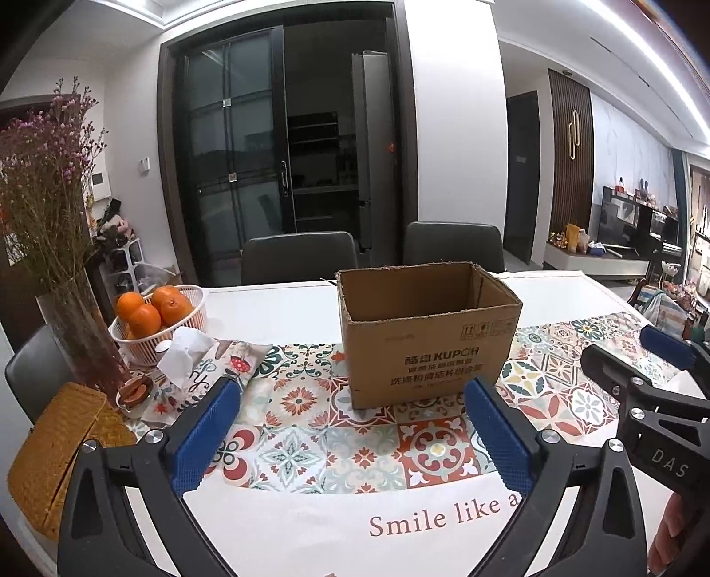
Query: how far away is the point at [415, 481] from the camera in this shot
Report lengths in m.
Result: 0.257 m
Query: What's the distance to the point at [495, 268] from the camera position? Report lengths in m.
Result: 0.888 m
Query: Work out how far the point at [537, 269] is from the camera's viewpoint. Report lengths in m.
Result: 2.514 m
Query: What's the range from the camera to the point at [427, 472]? Report lengths in m.
Result: 0.266 m
Query: What's nearer the camera in this picture, the point at [361, 366] or the point at [388, 108]?
Result: the point at [361, 366]
Query: is the point at [392, 81] further away than 0.5 m from cam
Result: yes
Query: Find the real distance, not the image one, between the point at [361, 366] and the point at [495, 268]. Report lengths in m.
Result: 0.789 m
